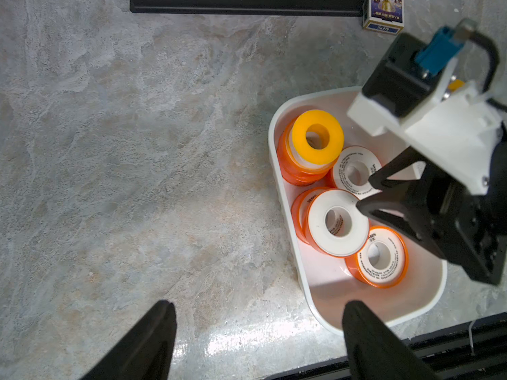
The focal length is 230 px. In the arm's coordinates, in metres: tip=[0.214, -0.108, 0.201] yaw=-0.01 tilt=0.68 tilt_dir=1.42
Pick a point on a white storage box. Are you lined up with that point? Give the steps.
White storage box: at (330, 287)
Going straight down, the gripper lands at: (242, 255)
Offset right in the image ≈ 0.110 m
Offset up in the image ≈ -0.037 m
Image right, in the arm's axes = (cos(yaw), sin(yaw)) = (cos(-0.01), sin(-0.01)) = (1.000, -0.010)
Image up, in the arm's axes = (-sin(yaw), cos(yaw)) = (0.010, 1.000)
Move = offset right × image right + offset up × image up = 0.110 × (1.000, -0.010) + (-0.037) × (0.010, 1.000) = (0.110, -0.038) m
Goal = tip + move = (0.214, -0.108) + (0.110, -0.038) = (0.324, -0.146) m
Distance to move = √(0.110² + (-0.038)²) = 0.116 m
Lined up (within 0.02 m)? 0.116 ≥ 0.02, so no
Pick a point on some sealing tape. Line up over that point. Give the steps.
Sealing tape: at (377, 266)
Going straight down, the gripper lands at: (242, 255)
Offset right in the image ≈ 0.169 m
Offset up in the image ≈ -0.012 m
Image right, in the arm's axes = (cos(yaw), sin(yaw)) = (cos(-0.01), sin(-0.01)) = (1.000, -0.010)
Image up, in the arm's axes = (-sin(yaw), cos(yaw)) = (0.010, 1.000)
Move = offset right × image right + offset up × image up = 0.169 × (1.000, -0.010) + (-0.012) × (0.010, 1.000) = (0.169, -0.014) m
Goal = tip + move = (0.214, -0.108) + (0.169, -0.014) = (0.383, -0.122) m
Distance to move = √(0.169² + (-0.014)²) = 0.170 m
Lined up before the move (within 0.02 m)? 0.170 ≥ 0.02, so no
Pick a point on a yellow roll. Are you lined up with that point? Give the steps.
Yellow roll: at (316, 121)
Going straight down, the gripper lands at: (242, 255)
Offset right in the image ≈ 0.076 m
Offset up in the image ≈ 0.138 m
Image right, in the arm's axes = (cos(yaw), sin(yaw)) = (cos(-0.01), sin(-0.01)) = (1.000, -0.010)
Image up, in the arm's axes = (-sin(yaw), cos(yaw)) = (0.010, 1.000)
Move = offset right × image right + offset up × image up = 0.076 × (1.000, -0.010) + 0.138 × (0.010, 1.000) = (0.077, 0.137) m
Goal = tip + move = (0.214, -0.108) + (0.077, 0.137) = (0.291, 0.029) m
Distance to move = √(0.077² + 0.137²) = 0.157 m
Lined up (within 0.02 m)? 0.157 ≥ 0.02, so no
